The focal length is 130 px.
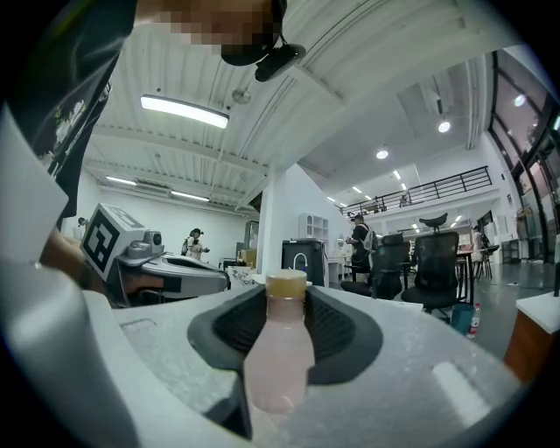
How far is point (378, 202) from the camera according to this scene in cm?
580.5

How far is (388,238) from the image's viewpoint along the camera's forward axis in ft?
4.96

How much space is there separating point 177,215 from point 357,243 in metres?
5.57

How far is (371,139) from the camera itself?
4.52 m

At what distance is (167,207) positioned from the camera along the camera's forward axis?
3859 millimetres

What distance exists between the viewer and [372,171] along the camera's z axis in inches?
231.62

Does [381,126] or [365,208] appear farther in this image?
[365,208]

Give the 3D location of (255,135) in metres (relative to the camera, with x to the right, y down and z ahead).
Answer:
(-0.438, -1.349, 1.856)

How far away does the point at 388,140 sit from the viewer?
4272 mm

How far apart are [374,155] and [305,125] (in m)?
5.89

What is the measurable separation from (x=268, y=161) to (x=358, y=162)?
231.41 inches

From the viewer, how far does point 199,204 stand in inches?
175.24

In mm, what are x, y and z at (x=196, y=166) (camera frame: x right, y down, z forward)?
(-2037, -1256, 2636)

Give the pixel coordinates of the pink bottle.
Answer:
[279, 351]

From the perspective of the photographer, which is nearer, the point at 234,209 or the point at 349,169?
the point at 234,209

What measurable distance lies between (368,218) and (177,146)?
719.2 cm

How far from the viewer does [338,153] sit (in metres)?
5.77

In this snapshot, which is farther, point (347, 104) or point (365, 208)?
point (365, 208)
